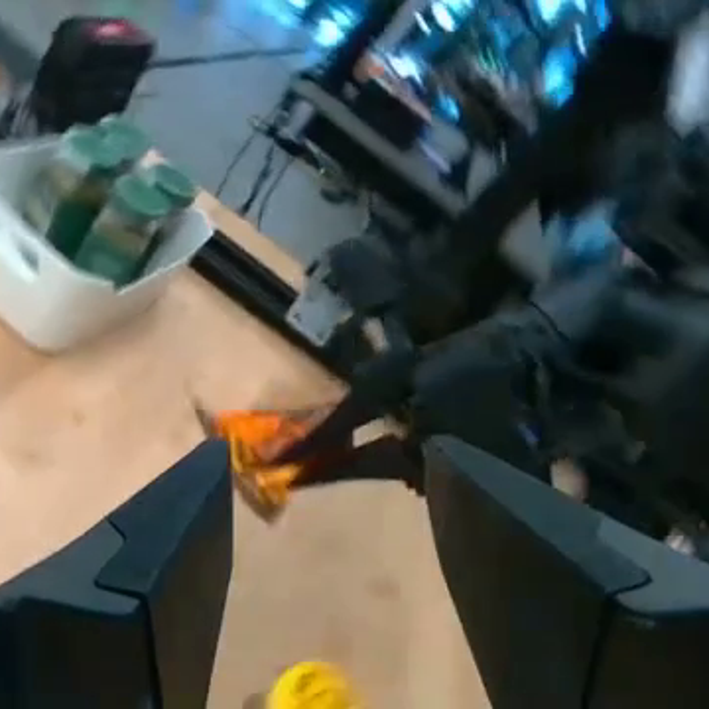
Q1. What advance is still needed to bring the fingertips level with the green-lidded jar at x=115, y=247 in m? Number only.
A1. 0.377

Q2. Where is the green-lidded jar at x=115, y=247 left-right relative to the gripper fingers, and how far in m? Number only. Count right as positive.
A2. -0.121

